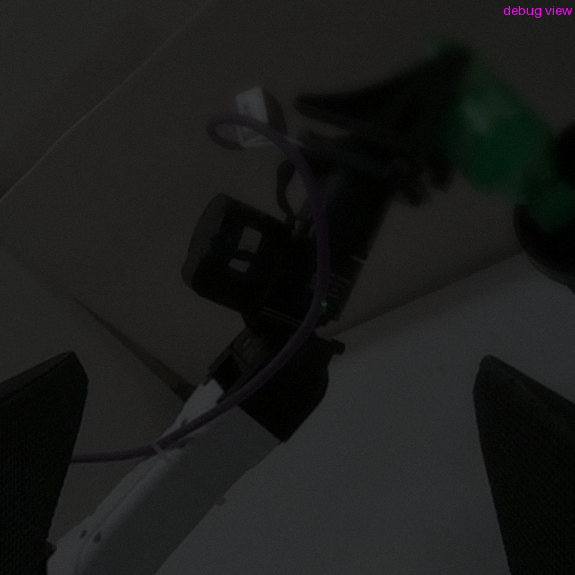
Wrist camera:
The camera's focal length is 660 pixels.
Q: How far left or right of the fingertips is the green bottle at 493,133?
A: right: 12.5 centimeters
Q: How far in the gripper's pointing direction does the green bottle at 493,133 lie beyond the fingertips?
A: about 26.5 centimeters
